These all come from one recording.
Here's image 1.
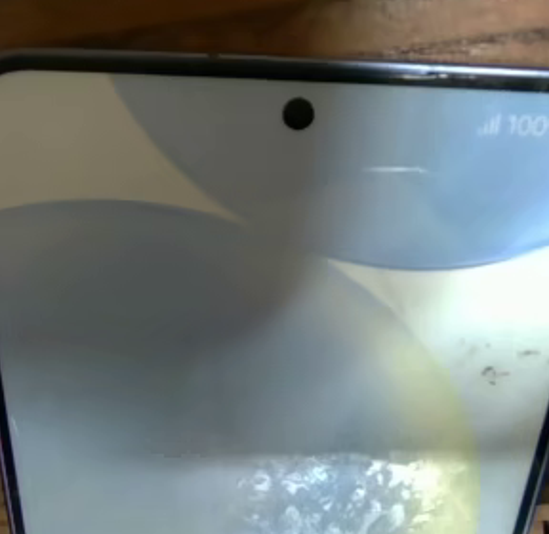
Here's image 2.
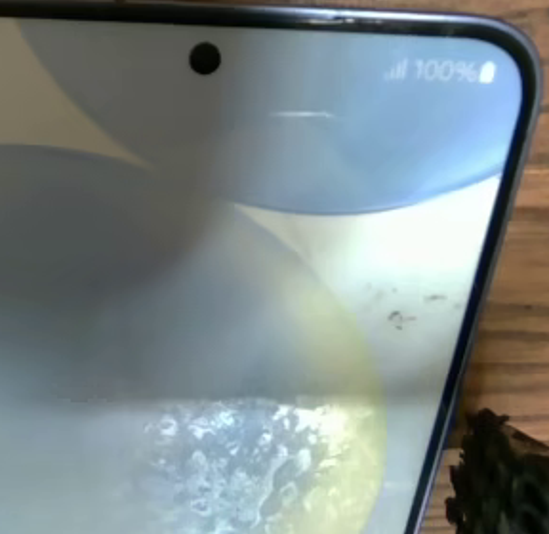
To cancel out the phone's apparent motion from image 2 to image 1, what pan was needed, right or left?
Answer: Right
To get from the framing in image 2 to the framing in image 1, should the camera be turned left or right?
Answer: Left
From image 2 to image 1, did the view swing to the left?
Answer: Yes
